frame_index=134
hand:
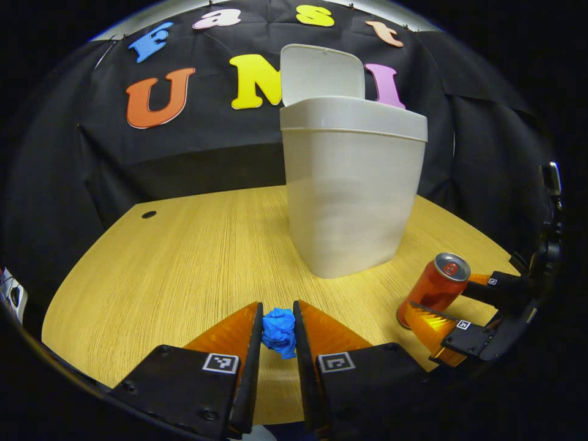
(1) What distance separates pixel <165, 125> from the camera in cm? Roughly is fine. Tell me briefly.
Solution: Maybe 49 cm.
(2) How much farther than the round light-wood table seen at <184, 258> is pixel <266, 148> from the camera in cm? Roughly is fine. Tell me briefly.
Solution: 31 cm, approximately.
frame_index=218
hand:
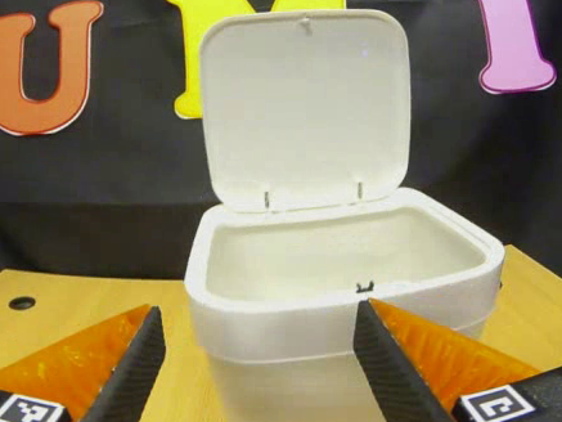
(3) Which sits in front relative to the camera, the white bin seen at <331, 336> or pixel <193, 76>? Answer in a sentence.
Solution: It's the white bin seen at <331, 336>.
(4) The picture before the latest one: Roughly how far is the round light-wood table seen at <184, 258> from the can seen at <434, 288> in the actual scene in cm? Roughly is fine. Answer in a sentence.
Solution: It comes to 39 cm.
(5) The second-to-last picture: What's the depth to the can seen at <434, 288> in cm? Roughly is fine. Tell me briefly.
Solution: Estimated at 15 cm.
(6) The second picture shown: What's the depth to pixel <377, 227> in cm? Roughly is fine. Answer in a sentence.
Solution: Pixel <377, 227> sits about 37 cm away.
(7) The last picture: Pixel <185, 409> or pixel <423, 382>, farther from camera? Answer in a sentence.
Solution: Pixel <185, 409> is farther.
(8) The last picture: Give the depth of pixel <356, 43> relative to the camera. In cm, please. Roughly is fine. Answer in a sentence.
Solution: The depth is 31 cm.
